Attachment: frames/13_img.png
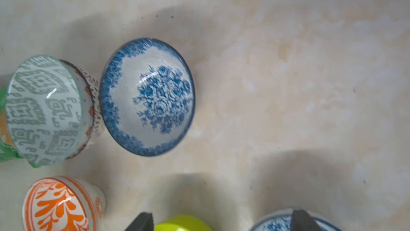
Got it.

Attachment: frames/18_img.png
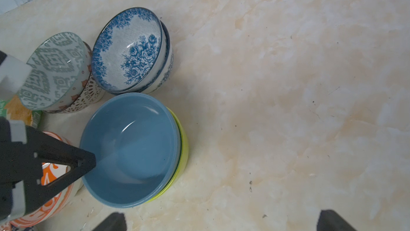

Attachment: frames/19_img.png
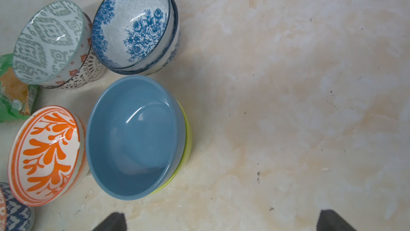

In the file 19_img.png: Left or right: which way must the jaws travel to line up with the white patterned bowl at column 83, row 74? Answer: Left
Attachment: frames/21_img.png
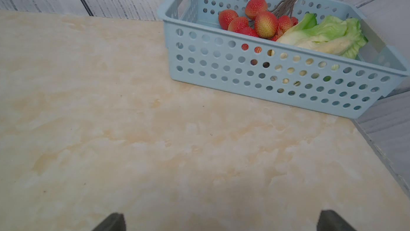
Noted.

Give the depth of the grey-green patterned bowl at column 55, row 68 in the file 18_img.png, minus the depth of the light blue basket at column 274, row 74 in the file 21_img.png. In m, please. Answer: 0.083 m
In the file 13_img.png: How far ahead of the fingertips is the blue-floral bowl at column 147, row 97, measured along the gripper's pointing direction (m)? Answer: Roughly 0.166 m
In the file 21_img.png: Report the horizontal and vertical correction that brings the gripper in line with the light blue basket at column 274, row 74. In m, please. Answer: Right 0.065 m, up 0.006 m
